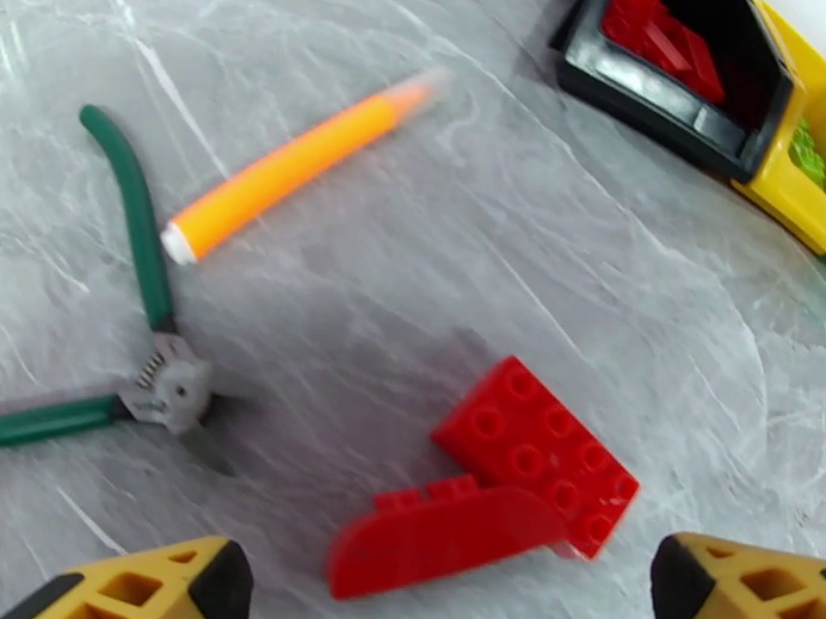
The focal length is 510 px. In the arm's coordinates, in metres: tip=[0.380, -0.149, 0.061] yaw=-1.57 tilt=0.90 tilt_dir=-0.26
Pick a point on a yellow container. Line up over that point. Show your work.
Yellow container: at (825, 205)
Going straight down, the gripper lands at: (430, 556)
Gap right in the picture ≈ 0.230 m
Gap up in the picture ≈ 0.159 m
Picture right, in the arm's axes = (cos(yaw), sin(yaw)) = (cos(-1.57), sin(-1.57)) = (0.001, -1.000)
Picture up, in the arm's axes = (-sin(yaw), cos(yaw)) = (1.000, 0.001)
Move = gap right * picture right + gap up * picture up = 0.230 * (0.001, -1.000) + 0.159 * (1.000, 0.001) = (0.159, -0.230) m
Target = tip + move = (0.380, -0.149) + (0.159, -0.230) = (0.539, -0.379) m
Length of the move = sqrt(0.159^2 + (-0.230)^2) = 0.280 m
Lined up before moving (within 0.02 m)? 0.280 >= 0.02, so no
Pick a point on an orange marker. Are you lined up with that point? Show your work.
Orange marker: at (300, 161)
Going straight down, the gripper lands at: (430, 556)
Gap right in the picture ≈ -0.044 m
Gap up in the picture ≈ 0.122 m
Picture right, in the arm's axes = (cos(yaw), sin(yaw)) = (cos(-1.57), sin(-1.57)) = (0.001, -1.000)
Picture up, in the arm's axes = (-sin(yaw), cos(yaw)) = (1.000, 0.001)
Move = gap right * picture right + gap up * picture up = -0.044 * (0.001, -1.000) + 0.122 * (1.000, 0.001) = (0.122, 0.044) m
Target = tip + move = (0.380, -0.149) + (0.122, 0.044) = (0.502, -0.105) m
Length of the move = sqrt(0.122^2 + 0.044^2) = 0.130 m
Lined up (within 0.02 m)? 0.130 >= 0.02, so no
